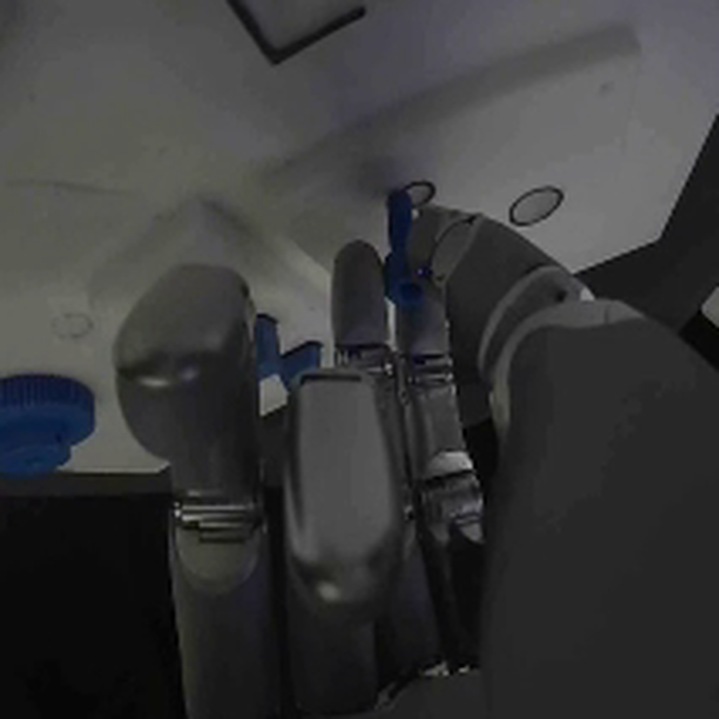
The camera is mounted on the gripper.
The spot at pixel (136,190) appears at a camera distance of 117 millimeters.
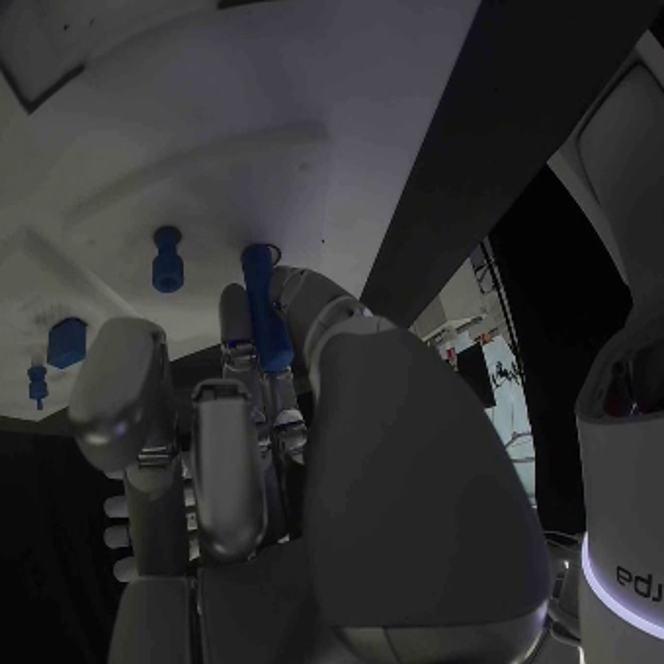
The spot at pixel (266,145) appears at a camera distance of 87 millimeters.
